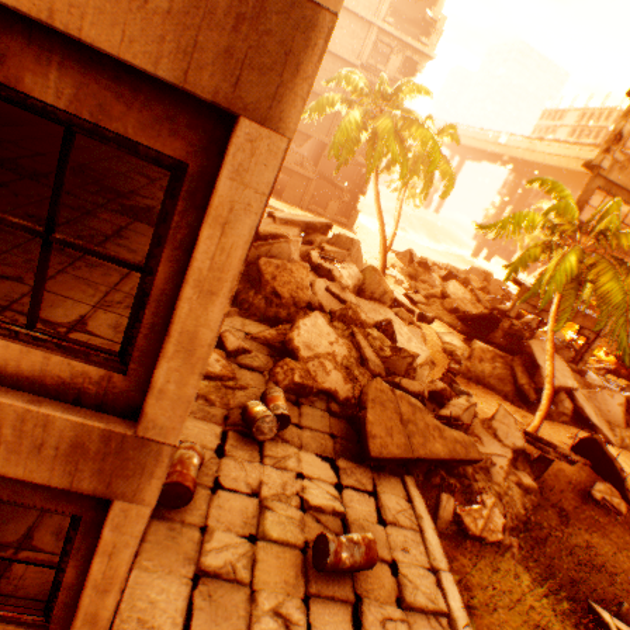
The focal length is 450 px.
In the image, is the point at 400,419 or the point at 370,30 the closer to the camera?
the point at 400,419

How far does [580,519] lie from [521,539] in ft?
10.1

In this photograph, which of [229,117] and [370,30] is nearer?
[229,117]

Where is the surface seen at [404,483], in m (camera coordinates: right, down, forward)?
(2.03, 3.80, 9.88)

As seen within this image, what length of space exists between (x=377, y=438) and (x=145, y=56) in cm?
880

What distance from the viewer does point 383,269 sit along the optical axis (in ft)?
85.4

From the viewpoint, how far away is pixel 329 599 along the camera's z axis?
665 centimetres

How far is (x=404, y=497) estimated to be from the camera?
9.49 m

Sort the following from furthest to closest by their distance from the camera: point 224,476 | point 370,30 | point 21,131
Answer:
point 370,30
point 21,131
point 224,476

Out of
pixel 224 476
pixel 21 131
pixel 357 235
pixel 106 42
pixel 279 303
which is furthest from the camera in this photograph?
pixel 357 235

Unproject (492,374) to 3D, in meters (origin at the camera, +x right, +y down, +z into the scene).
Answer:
(7.93, 2.68, 19.38)

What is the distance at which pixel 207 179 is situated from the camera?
284 centimetres

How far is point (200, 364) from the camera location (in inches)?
126

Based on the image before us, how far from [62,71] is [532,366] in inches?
793

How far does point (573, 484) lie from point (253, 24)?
16591 millimetres

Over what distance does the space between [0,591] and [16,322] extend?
11.7ft

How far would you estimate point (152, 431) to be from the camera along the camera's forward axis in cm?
339

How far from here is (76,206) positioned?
288 inches

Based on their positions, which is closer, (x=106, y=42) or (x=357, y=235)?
(x=106, y=42)

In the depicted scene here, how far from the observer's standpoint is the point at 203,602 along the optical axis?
596 centimetres

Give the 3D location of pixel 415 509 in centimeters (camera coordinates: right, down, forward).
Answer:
(212, 408, 914)

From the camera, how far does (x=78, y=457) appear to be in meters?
3.44

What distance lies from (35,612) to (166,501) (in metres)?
2.61
